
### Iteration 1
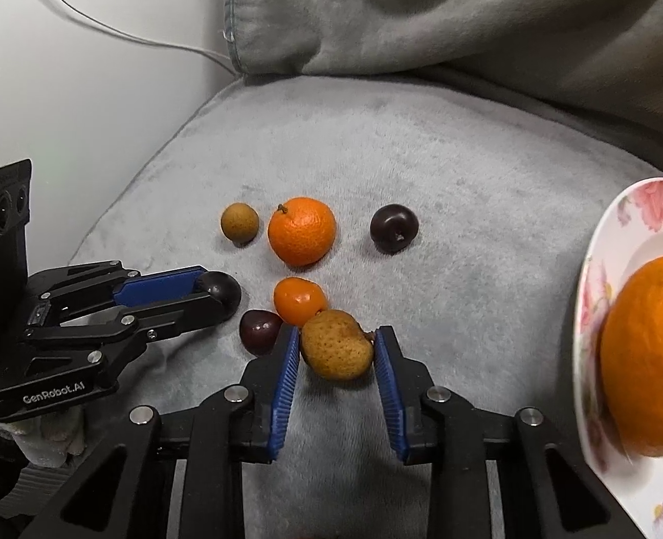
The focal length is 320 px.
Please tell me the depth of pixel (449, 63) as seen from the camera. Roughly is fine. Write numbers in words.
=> Twenty centimetres
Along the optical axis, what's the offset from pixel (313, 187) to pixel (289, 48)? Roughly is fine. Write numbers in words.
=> Six centimetres
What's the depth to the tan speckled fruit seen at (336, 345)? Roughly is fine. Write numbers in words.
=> Eleven centimetres
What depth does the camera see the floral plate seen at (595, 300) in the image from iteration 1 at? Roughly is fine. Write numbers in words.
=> Nine centimetres
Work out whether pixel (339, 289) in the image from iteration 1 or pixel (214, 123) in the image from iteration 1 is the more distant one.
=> Pixel (214, 123) in the image from iteration 1

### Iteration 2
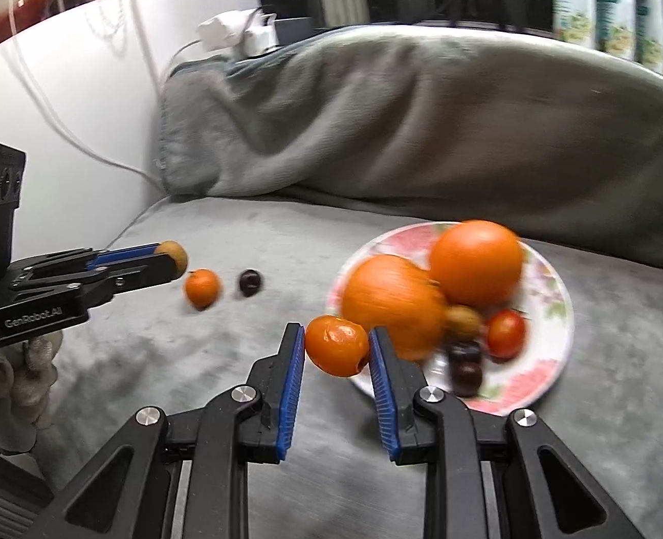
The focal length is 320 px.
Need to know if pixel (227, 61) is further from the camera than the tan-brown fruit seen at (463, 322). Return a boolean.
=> True
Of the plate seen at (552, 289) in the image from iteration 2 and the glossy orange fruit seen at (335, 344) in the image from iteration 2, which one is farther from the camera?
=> The plate
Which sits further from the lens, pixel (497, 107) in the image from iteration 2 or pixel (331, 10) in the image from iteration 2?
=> Pixel (331, 10) in the image from iteration 2
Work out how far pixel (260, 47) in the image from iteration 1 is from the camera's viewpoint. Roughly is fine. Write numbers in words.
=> Twenty-six centimetres
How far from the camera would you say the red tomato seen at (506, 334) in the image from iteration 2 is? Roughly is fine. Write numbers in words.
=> Eighteen centimetres
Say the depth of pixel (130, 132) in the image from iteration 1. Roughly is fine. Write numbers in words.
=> Twenty-eight centimetres
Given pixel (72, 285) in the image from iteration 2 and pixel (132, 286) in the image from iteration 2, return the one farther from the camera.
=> Pixel (132, 286) in the image from iteration 2
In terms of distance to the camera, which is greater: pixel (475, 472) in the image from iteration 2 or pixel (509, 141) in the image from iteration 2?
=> Pixel (509, 141) in the image from iteration 2
